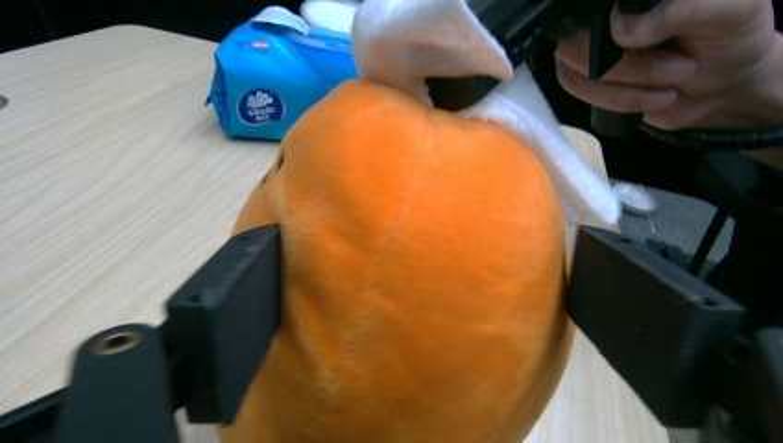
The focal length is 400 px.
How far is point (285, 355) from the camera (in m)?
0.078
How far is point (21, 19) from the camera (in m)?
1.205
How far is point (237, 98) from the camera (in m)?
0.301
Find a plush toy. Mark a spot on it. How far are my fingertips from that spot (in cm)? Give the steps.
Where the fingertips would meet: at (425, 248), depth ≈ 11.4 cm
Plush toy: at (416, 355), depth ≈ 7.2 cm
Ahead = object depth - fingertip depth = 7.2 - 11.4 = -4.2 cm
Right of the fingertips ≈ -0.5 cm
Down from the fingertips ≈ 1.6 cm
Distance = √(ahead² + right² + down²) = √((-4.2)² + (-0.5)² + 1.6²) = 4.5 cm
